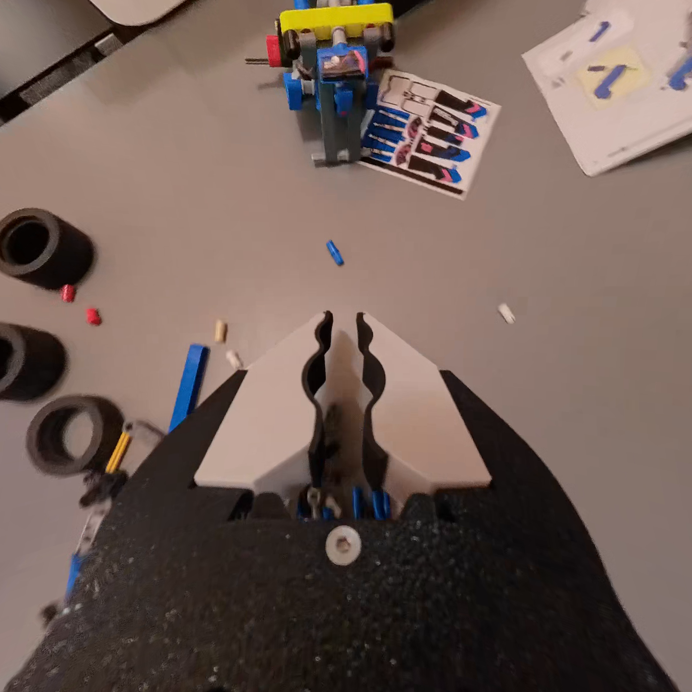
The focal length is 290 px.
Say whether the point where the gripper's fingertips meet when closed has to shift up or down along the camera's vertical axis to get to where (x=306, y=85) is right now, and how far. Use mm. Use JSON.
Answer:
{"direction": "up", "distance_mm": 138}

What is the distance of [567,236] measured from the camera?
0.606 ft

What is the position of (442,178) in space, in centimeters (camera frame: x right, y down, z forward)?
(6.5, -11.2, 19.4)

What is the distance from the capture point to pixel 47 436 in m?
0.160

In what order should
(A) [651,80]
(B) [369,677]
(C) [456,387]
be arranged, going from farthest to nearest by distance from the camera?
(A) [651,80], (C) [456,387], (B) [369,677]

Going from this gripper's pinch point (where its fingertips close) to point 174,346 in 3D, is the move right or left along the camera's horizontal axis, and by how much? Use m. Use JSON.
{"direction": "left", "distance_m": 0.104}

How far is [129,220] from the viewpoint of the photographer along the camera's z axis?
7.55 inches

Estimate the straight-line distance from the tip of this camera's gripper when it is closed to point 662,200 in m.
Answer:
0.222

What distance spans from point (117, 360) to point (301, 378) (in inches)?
5.90

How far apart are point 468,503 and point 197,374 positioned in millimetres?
156

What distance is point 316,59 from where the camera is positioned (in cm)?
14.8

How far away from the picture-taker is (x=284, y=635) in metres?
0.041

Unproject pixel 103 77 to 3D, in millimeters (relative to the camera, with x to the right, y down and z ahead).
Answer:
(-177, -196, 212)

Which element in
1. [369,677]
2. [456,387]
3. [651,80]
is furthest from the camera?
[651,80]

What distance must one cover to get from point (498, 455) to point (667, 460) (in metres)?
0.172

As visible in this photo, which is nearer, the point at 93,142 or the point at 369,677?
the point at 369,677

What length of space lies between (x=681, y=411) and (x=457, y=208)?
17.5 cm

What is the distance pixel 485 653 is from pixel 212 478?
0.056 m

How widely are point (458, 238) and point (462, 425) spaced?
0.483ft

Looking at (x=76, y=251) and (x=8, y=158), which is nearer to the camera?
(x=76, y=251)

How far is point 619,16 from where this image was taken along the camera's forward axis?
0.190 meters

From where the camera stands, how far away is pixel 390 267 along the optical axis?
0.184 meters

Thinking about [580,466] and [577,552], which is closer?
[577,552]

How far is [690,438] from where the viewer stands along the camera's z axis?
162mm

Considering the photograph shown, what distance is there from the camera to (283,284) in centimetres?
18.3

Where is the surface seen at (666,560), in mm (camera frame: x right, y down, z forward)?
(168, 113, 152)

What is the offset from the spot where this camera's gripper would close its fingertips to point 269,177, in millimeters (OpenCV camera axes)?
(-52, -100, 43)
